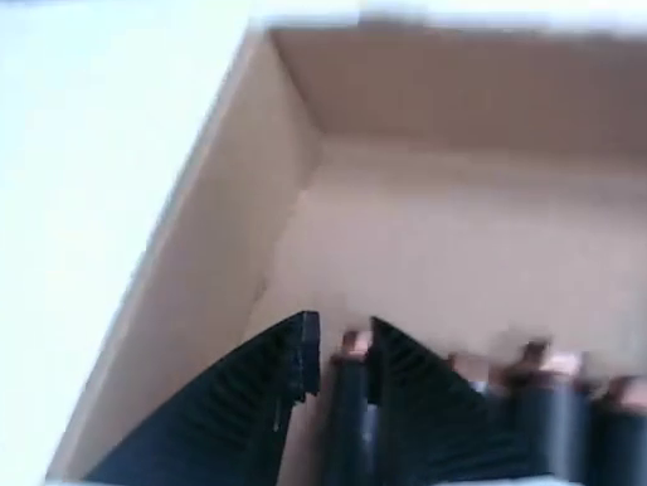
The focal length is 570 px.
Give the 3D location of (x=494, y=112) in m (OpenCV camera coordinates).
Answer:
(0.049, -0.037, 0.161)

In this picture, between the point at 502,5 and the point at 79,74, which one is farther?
the point at 79,74

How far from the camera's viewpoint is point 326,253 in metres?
0.18

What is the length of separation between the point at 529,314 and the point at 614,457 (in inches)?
1.79

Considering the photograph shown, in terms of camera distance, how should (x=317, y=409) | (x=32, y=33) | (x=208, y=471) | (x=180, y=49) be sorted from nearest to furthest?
(x=208, y=471) < (x=317, y=409) < (x=180, y=49) < (x=32, y=33)

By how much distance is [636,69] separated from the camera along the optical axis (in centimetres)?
13.2

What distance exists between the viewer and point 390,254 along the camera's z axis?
0.580 ft

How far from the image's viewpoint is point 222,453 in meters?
0.09

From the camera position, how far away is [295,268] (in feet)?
0.61

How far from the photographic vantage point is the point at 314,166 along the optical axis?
0.657 ft

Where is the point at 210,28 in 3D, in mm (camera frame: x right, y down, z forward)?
(-49, -94, 255)

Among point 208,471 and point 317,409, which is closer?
point 208,471

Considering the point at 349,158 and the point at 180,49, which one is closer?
the point at 349,158

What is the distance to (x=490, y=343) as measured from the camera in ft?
0.51

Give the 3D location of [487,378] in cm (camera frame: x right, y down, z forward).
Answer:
(4.0, 3.3, 13.7)

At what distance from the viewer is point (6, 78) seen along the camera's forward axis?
11.24 inches

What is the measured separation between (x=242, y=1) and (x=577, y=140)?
6.48 inches

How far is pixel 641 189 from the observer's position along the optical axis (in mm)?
160

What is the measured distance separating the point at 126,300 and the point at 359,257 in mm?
72

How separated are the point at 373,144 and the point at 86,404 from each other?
0.390 ft

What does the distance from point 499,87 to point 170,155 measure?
5.23 inches

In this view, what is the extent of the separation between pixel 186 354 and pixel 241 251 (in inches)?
1.36

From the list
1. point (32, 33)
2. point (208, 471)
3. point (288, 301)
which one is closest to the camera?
point (208, 471)
